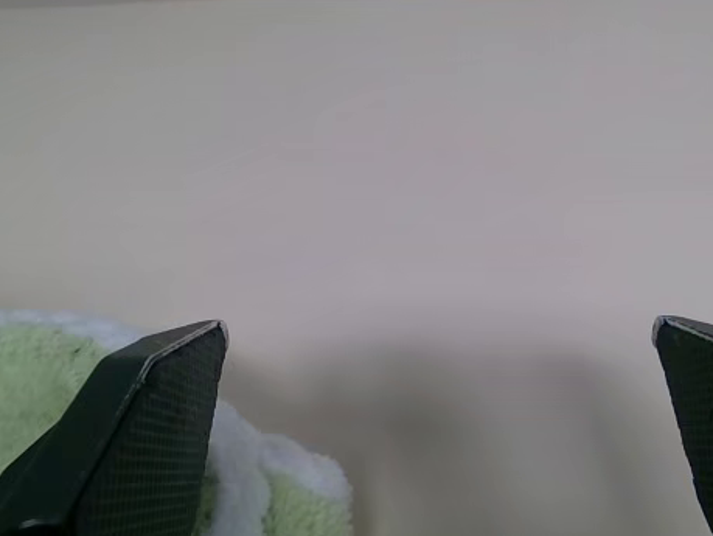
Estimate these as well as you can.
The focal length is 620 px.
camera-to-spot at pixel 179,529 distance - 7.6 centimetres
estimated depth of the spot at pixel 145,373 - 7.2 centimetres
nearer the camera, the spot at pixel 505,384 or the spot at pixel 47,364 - the spot at pixel 47,364
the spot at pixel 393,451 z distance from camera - 13.4 centimetres
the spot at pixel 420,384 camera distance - 14.8 centimetres
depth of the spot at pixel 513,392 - 13.9 centimetres
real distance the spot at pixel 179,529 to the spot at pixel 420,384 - 8.2 centimetres
